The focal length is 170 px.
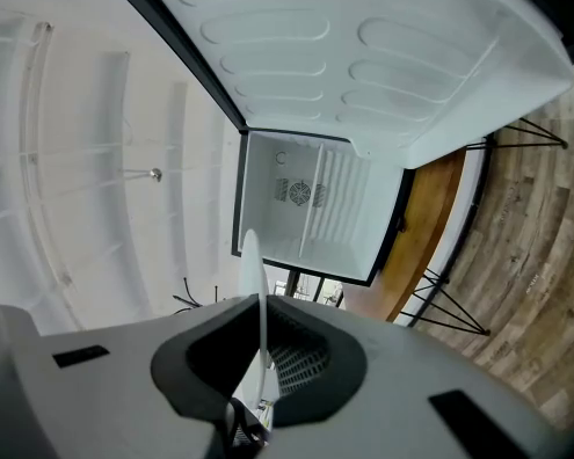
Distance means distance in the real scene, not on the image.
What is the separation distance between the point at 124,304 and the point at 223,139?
386.6 centimetres

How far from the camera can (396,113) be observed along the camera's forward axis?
249mm

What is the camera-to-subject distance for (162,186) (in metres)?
2.785

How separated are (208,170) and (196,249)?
6.310ft

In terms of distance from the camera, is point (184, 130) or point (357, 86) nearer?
point (357, 86)

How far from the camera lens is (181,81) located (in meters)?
2.282

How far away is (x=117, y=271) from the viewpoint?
7.147ft

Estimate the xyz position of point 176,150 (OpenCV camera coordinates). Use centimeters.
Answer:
(-219.8, -157.1, 285.2)

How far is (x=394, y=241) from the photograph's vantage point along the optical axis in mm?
506

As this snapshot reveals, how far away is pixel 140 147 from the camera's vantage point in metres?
2.100

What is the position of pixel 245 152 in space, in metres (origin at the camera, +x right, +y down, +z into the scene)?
(-0.131, -0.247, 0.514)

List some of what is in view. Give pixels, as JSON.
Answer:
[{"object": "plate", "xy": [253, 269]}]

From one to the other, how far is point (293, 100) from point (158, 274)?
4.109 meters

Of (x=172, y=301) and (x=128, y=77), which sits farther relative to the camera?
(x=172, y=301)

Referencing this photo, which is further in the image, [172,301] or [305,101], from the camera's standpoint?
[172,301]

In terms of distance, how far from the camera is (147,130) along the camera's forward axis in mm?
2109

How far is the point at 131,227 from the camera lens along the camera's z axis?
233.8 centimetres

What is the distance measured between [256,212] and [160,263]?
3613 mm
